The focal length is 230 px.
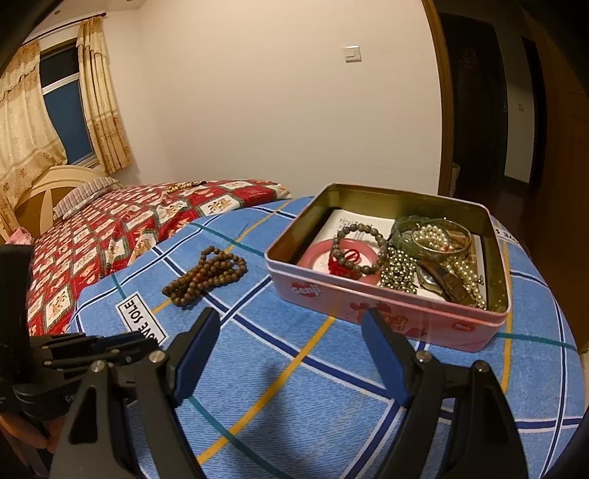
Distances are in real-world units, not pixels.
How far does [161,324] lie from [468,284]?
0.294 meters

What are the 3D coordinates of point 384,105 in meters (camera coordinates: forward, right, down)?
(0.880, 0.484, -0.732)

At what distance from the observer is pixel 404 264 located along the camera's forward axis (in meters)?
0.186

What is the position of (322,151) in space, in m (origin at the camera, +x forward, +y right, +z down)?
(1.216, 0.203, -0.590)

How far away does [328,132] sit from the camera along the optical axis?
112.7 centimetres

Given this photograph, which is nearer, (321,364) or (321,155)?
(321,364)

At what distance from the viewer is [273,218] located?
1.008ft

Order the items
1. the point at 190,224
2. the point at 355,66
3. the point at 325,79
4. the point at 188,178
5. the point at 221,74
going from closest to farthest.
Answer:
the point at 190,224 → the point at 355,66 → the point at 325,79 → the point at 221,74 → the point at 188,178

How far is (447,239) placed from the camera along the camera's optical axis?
177 mm

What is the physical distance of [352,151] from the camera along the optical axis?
1126 millimetres

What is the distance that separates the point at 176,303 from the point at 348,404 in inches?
7.07

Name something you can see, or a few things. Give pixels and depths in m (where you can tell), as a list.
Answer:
- necklace [208,275]
- tin [368,299]: 0.142 m

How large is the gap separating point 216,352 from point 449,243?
0.230 meters

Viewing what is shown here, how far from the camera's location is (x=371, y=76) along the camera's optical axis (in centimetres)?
80.7

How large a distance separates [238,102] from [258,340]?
1551 millimetres

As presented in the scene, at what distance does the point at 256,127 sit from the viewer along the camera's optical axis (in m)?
1.315

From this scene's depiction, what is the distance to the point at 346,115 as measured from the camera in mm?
1012

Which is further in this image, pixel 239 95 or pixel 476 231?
pixel 239 95
